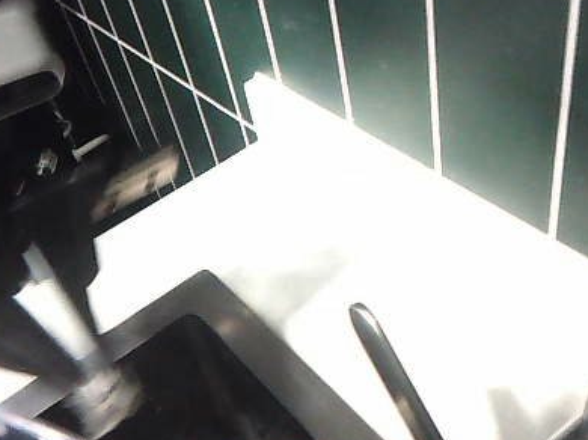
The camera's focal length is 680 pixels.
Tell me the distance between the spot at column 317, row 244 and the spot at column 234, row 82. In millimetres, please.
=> 182 mm
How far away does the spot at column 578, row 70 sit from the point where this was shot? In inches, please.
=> 10.7 in
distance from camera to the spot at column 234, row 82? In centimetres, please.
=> 56.6 cm
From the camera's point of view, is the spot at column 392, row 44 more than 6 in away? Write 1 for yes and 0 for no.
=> 1
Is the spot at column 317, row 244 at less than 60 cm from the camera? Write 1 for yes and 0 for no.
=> 1
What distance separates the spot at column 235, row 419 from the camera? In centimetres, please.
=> 37.7 cm
